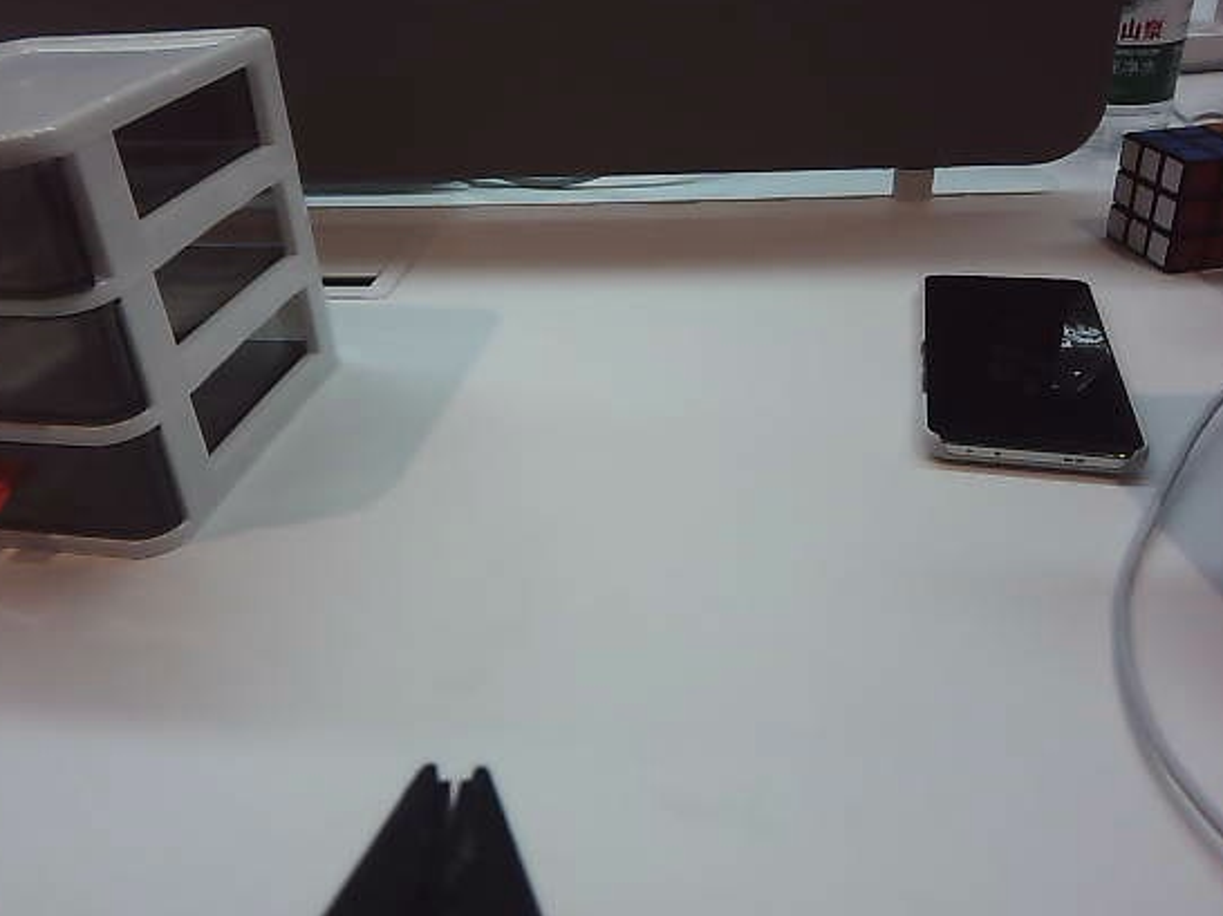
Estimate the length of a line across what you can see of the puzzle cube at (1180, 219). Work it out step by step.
Actual size ≈ 7.4 cm
Edge pixels: (1180, 126), (1180, 272)
Apparent size = 272 - 126 = 146 px
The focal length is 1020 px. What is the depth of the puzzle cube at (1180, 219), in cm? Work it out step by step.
Distance = focal length * actual size / apparent size = 1020 * 7.4 / 146 = 51.7 cm
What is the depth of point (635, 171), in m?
0.63
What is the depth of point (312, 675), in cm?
31.9
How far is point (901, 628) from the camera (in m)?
0.32
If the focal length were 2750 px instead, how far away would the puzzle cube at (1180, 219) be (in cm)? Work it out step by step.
Distance = focal length * actual size / apparent size = 2750 * 7.4 / 146 = 139.4 cm
